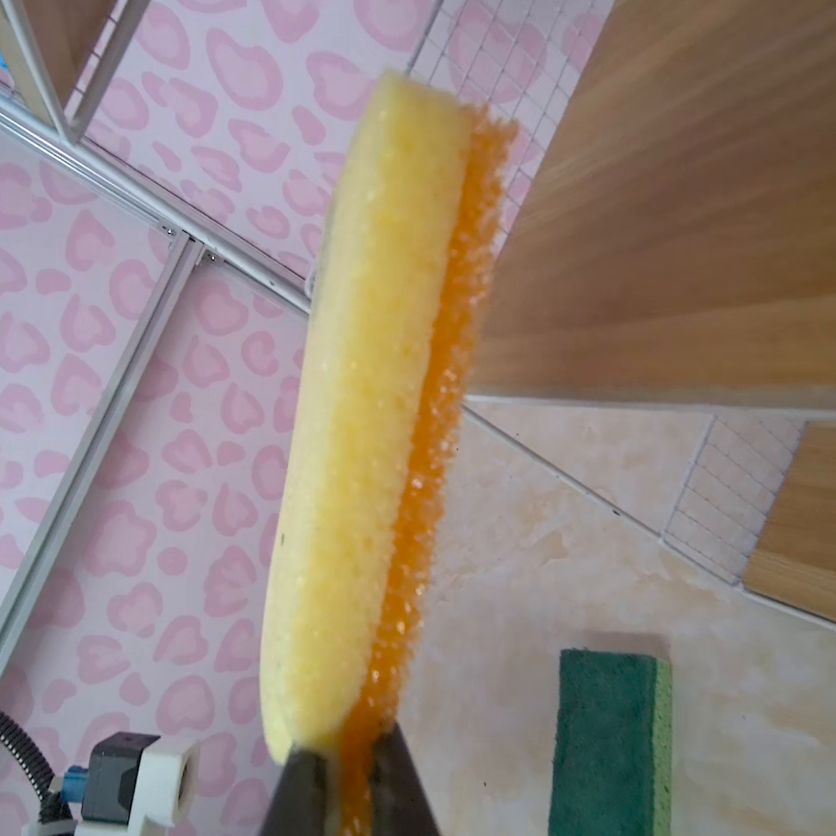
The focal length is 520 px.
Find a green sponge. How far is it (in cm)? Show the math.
Position in the image: (610, 766)
Opposite edges: (554, 761), (670, 769)
Apparent size = sqrt((670 - 554)**2 + (769 - 761)**2) = 116 px
Physical size ~ 7.0 cm
Depth = focal length * physical size / apparent size = 520 * 7.0 / 116 = 31.4 cm
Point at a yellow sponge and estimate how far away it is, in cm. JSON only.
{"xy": [409, 255], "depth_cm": 7.7}
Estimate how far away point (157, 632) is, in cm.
65.3
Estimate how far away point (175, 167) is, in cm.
61.7
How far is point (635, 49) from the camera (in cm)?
19.6
